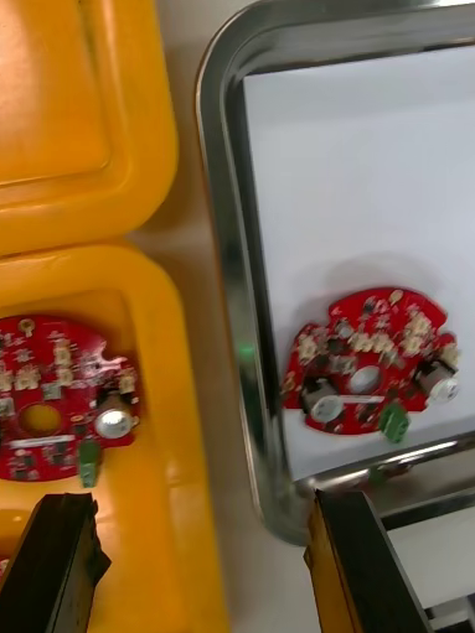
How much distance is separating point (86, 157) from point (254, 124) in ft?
0.249

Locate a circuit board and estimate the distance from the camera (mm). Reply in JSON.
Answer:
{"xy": [372, 363], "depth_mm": 257}

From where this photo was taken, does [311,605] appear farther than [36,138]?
Yes

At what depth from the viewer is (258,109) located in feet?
0.694

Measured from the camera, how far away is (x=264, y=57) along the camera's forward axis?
0.198 metres

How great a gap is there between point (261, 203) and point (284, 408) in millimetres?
108

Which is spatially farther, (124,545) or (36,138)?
(124,545)

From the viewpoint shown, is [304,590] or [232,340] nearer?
[232,340]

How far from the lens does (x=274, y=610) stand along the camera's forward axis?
1.015 ft

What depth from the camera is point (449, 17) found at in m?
0.199

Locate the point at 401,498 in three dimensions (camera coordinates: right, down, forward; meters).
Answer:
(0.087, 0.097, 0.272)

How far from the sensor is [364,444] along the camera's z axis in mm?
285

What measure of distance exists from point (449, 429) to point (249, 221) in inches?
6.96

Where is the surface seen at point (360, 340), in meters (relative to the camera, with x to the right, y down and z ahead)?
(0.060, 0.011, 0.246)

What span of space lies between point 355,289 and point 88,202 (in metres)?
0.150

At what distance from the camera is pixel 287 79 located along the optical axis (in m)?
0.211

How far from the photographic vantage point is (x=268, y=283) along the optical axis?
0.781 feet

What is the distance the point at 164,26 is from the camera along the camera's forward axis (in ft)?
0.637
